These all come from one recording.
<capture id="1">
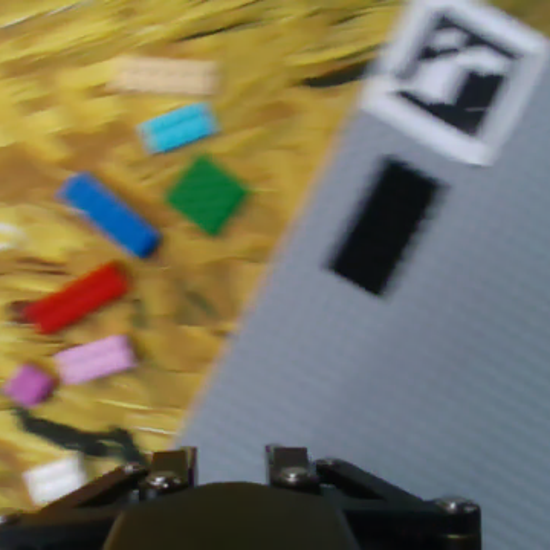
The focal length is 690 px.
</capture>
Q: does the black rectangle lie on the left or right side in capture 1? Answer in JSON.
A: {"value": "right"}
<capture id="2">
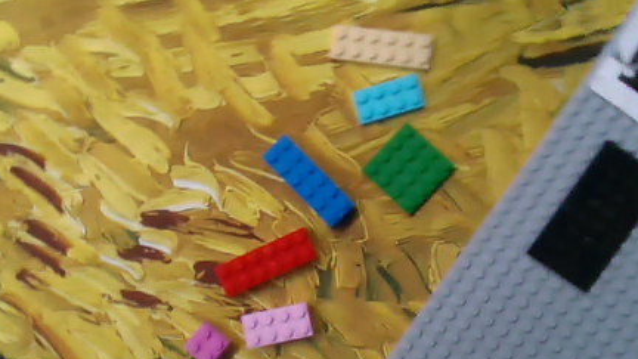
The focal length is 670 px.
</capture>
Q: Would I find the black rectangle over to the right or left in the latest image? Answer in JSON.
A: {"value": "right"}
